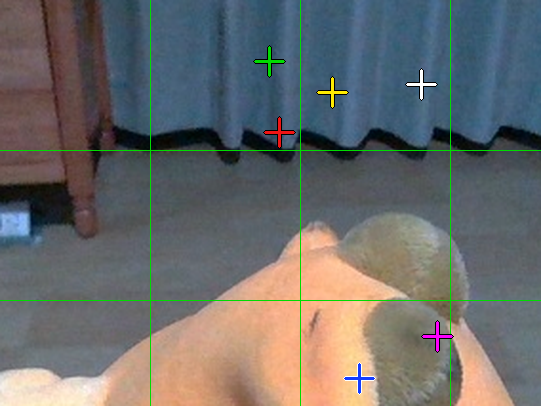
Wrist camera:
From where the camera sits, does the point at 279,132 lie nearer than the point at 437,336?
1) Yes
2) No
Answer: 2) No
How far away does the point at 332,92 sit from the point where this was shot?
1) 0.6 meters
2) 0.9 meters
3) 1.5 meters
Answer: 3) 1.5 meters
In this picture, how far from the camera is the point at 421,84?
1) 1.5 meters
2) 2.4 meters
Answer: 1) 1.5 meters
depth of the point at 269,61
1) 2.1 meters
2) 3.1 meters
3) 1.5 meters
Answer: 3) 1.5 meters
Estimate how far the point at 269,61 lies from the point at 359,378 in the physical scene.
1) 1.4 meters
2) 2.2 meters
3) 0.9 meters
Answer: 1) 1.4 meters
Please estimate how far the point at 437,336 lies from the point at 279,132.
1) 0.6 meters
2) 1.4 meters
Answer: 2) 1.4 meters
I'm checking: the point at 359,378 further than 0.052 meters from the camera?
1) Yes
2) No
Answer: 1) Yes
